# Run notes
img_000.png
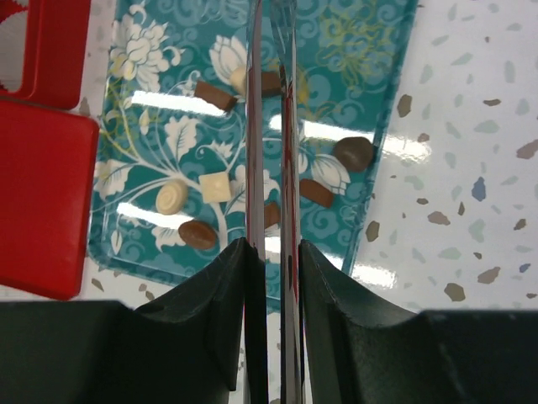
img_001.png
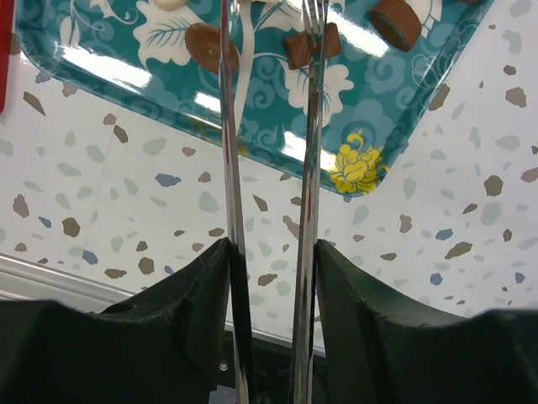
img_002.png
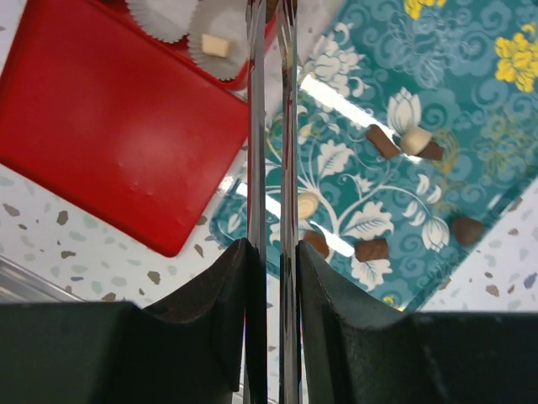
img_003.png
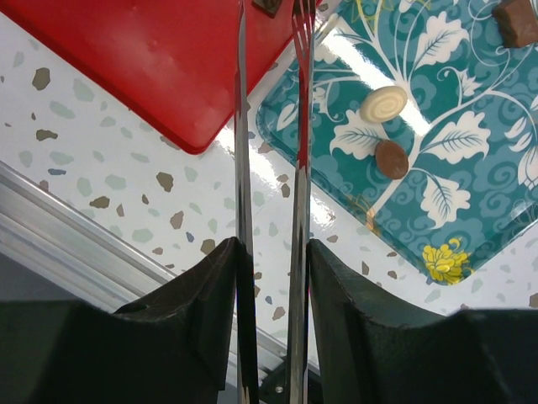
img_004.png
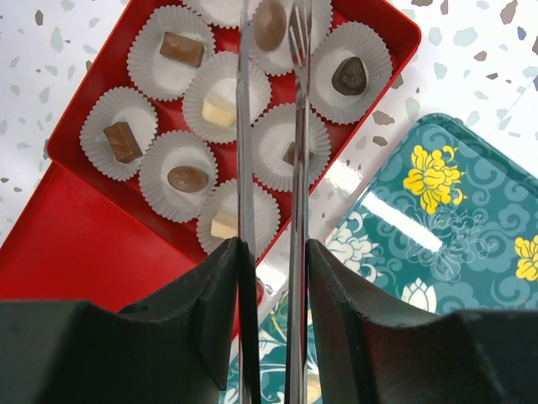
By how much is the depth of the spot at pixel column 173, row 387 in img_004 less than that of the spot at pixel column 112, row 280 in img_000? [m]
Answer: 0.294 m.
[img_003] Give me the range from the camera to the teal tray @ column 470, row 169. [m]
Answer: 0.299 m.
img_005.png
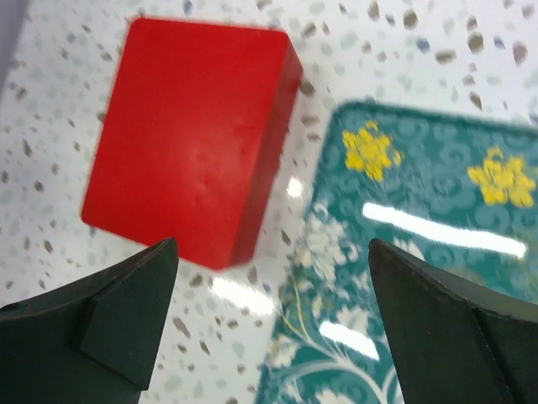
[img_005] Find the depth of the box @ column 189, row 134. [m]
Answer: 0.343 m.
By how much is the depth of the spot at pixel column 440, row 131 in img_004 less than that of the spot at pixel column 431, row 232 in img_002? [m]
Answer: 0.076 m.
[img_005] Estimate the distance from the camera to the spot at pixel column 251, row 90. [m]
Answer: 0.327 m.
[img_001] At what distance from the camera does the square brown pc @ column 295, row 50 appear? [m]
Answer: 0.215 m.
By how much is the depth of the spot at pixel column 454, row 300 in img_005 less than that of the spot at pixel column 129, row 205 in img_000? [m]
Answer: 0.260 m.
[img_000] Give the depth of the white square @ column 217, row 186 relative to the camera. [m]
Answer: 0.310 m.
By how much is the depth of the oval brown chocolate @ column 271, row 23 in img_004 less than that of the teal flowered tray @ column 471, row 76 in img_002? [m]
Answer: 0.053 m.
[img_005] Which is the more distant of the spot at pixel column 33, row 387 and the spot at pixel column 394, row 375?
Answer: The spot at pixel column 394, row 375.
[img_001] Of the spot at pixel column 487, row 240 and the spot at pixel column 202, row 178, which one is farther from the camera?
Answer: The spot at pixel column 487, row 240.
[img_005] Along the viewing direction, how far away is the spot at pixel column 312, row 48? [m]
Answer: 0.384 m.
